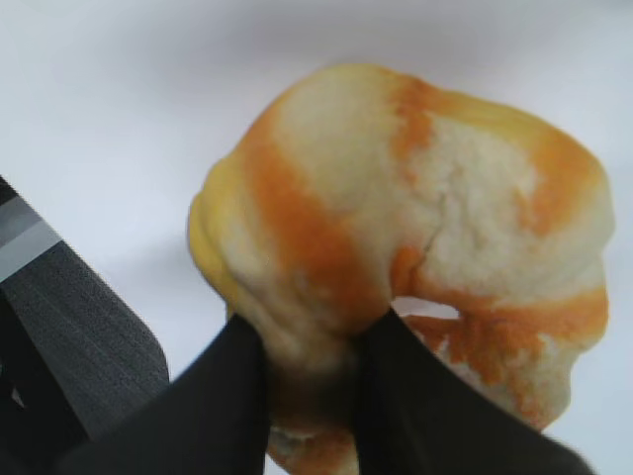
(1) camera to the spot at pixel 414,210 distance pls
Solution: 8.5 centimeters.
(2) Could you estimate how far the spot at pixel 68,340 is from the camera?
Solution: 104.8 centimeters.
(3) What is the depth value of the spot at pixel 531,322?
Solution: 9.6 centimeters.
(4) What's the range from the camera to the spot at pixel 266,119?
Solution: 9.0 centimeters.
(5) How far from the camera would you say the spot at pixel 127,114 is?
Solution: 13.3 centimeters.
(6) What distance is the spot at pixel 202,67 from the camera at?
Solution: 12.2 centimeters.
(7) Work out how far the spot at pixel 266,119 is from the spot at pixel 68,340.
Solution: 112.8 centimeters.
